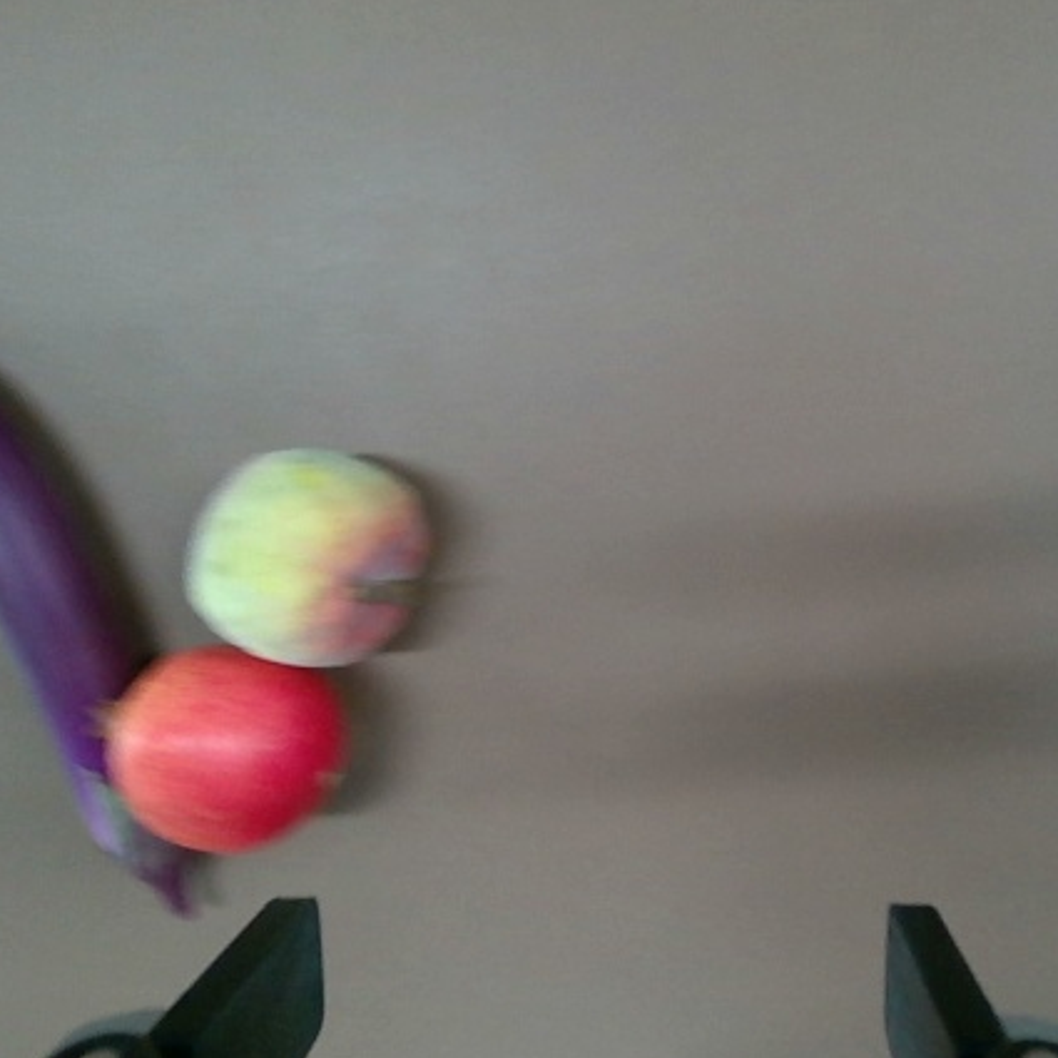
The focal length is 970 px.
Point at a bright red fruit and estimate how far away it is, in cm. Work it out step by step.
Pixel: (225, 735)
Edge pixels: (110, 720), (335, 781)
Apparent size = √((335 − 110)² + (781 − 720)²) = 233 px
Physical size ≈ 8.3 cm
Distance = focal length × physical size ÷ apparent size = 970 × 8.3 ÷ 233 = 34.6 cm
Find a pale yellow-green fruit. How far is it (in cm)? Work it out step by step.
Pixel: (307, 548)
Edge pixels: (194, 525), (415, 585)
Apparent size = √((415 − 194)² + (585 − 525)²) = 229 px
Physical size ≈ 8.0 cm
Distance = focal length × physical size ÷ apparent size = 970 × 8.0 ÷ 229 = 33.9 cm
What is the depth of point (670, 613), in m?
0.390
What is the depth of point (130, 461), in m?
0.382
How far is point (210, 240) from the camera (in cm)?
36.3
